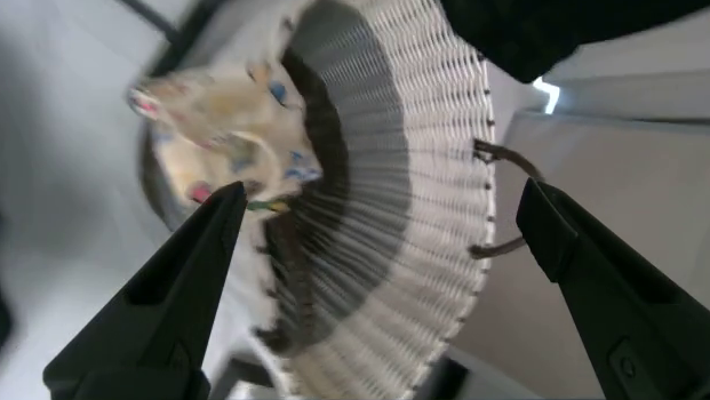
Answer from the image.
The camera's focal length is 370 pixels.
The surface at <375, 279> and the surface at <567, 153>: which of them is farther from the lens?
The surface at <567, 153>.
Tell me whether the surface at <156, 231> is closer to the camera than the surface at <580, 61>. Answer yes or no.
Yes.
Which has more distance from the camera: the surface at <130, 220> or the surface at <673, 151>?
The surface at <673, 151>.
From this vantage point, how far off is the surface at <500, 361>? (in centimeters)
97 cm.
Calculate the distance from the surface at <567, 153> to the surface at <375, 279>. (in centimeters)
85 cm.
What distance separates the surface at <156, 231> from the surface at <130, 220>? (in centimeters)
4 cm.
